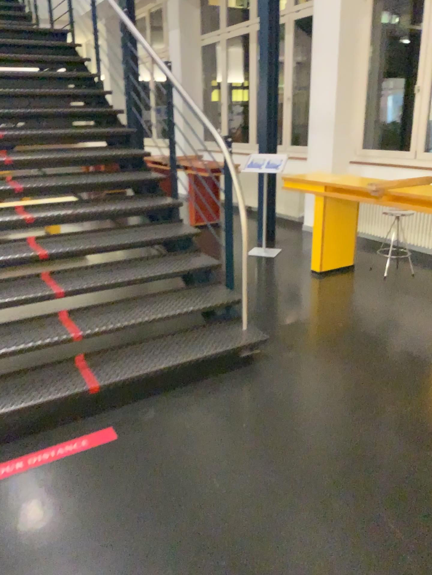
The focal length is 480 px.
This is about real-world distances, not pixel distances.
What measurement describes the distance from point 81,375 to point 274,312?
168 centimetres

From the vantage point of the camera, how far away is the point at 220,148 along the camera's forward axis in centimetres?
311

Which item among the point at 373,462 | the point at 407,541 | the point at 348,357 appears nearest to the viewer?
the point at 407,541

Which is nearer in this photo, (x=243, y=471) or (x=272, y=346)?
(x=243, y=471)

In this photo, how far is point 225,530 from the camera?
177 centimetres

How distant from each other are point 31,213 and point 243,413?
2076 millimetres

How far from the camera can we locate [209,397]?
2629mm

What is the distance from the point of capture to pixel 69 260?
319 cm

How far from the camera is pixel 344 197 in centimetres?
418

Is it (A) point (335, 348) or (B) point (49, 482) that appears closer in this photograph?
(B) point (49, 482)

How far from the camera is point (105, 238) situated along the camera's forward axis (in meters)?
3.34

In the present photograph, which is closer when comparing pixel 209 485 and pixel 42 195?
pixel 209 485

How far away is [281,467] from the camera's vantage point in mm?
2088

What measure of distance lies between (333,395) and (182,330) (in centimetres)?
108

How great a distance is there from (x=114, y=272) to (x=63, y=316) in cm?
56

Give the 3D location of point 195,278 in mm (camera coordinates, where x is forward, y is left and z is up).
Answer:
(3637, 146, 20)

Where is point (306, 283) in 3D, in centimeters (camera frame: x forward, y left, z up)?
(441, -83, -2)

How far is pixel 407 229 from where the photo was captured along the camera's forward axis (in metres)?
4.75

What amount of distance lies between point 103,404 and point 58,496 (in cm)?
67

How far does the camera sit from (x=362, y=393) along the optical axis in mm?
2631

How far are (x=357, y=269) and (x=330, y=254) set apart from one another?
0.34 metres

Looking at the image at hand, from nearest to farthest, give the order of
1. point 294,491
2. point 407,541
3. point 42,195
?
point 407,541 < point 294,491 < point 42,195

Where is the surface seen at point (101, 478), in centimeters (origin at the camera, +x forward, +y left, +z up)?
(205, 48, -84)
